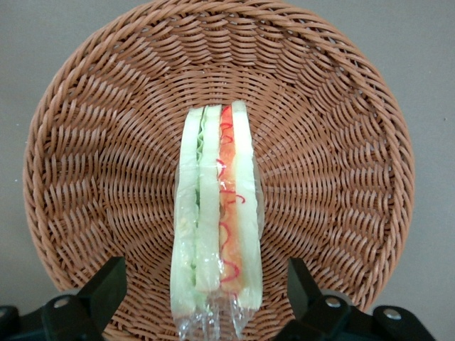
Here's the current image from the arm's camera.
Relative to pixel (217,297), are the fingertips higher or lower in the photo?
higher
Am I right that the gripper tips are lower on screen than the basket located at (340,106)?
yes
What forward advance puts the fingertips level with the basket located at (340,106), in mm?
68 millimetres
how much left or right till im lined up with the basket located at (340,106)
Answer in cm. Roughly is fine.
right by 10 centimetres
